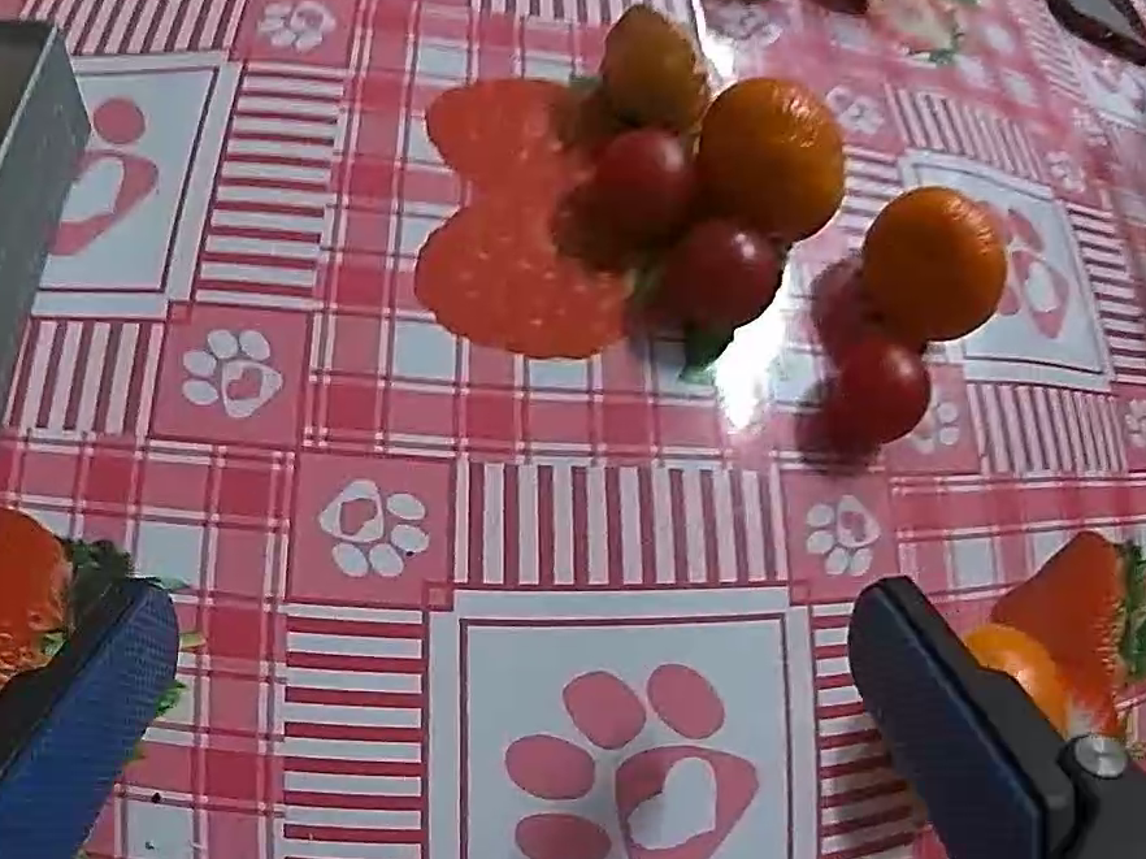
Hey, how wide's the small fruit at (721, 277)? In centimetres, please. 2.3 centimetres
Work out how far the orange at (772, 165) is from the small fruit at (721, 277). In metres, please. 0.027 metres
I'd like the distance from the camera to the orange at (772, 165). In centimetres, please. 15.9 centimetres
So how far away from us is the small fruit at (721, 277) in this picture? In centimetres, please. 15.7 centimetres
